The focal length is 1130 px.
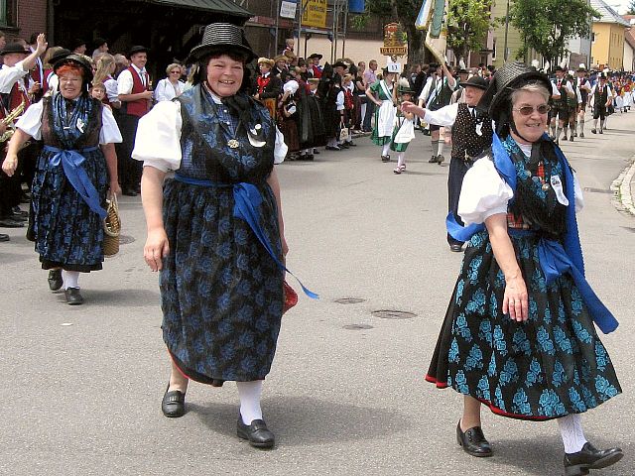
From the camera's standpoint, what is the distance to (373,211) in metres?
13.2

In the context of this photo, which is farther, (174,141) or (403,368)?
(403,368)

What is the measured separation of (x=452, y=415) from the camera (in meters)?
5.49

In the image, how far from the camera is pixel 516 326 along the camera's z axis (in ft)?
14.8

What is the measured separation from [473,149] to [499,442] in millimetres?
5015

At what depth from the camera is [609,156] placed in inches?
959

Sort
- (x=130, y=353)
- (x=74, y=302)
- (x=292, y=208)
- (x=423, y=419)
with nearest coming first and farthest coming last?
(x=423, y=419), (x=130, y=353), (x=74, y=302), (x=292, y=208)

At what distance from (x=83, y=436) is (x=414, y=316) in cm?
320

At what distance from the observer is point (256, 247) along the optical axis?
4.98 meters

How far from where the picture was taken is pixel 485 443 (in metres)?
4.90

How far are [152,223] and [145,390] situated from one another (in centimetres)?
126

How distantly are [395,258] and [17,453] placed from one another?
5.68 m

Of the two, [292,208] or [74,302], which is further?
[292,208]

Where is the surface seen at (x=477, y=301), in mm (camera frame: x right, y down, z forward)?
(654, 261, 4609)

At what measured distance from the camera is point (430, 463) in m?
4.80

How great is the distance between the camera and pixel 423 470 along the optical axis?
15.5 feet

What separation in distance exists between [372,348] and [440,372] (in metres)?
2.05

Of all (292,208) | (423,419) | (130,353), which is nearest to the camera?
(423,419)

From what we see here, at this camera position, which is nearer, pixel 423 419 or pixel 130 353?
pixel 423 419

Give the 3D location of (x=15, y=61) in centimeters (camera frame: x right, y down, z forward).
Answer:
(-313, -183, 1172)

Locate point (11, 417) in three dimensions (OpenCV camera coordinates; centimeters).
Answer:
(-142, 84, 525)

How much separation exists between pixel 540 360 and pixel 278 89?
1479cm

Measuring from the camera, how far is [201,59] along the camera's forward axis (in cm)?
497
